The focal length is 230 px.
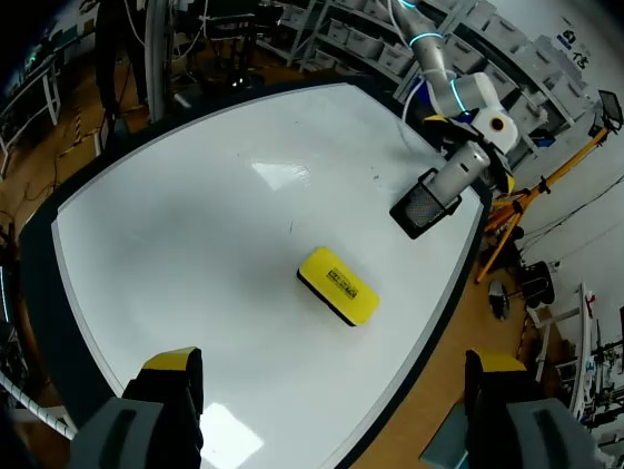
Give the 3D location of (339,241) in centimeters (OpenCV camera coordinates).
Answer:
(4.2, 1.0, 35.4)

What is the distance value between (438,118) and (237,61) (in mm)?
2096

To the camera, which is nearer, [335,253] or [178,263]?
[178,263]

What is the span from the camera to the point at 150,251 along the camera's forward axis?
26.4cm

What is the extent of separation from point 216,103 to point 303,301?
464 millimetres

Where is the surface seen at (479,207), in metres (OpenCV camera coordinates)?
(0.481, -0.087, 0.549)

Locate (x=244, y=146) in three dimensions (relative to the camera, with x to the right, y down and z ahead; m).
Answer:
(-0.125, -0.160, 0.395)

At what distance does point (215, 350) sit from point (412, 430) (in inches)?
50.83

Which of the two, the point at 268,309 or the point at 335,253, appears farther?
the point at 335,253

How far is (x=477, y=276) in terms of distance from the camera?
1498 millimetres

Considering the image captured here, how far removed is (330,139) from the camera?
0.47 metres

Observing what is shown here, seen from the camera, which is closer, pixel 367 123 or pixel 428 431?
pixel 367 123

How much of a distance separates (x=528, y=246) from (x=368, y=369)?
274.8cm

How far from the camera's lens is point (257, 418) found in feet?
0.67

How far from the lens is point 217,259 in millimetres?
288

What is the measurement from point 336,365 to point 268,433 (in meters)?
0.13

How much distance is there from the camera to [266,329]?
26.4 centimetres

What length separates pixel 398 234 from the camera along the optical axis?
1.299 ft

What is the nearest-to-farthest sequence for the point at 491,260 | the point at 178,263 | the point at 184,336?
the point at 184,336, the point at 178,263, the point at 491,260

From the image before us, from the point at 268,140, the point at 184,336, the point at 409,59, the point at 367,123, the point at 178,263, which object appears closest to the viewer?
the point at 184,336

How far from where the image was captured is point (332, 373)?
0.26 m

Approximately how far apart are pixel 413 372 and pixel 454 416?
1.24 metres

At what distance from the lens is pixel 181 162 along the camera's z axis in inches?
13.54
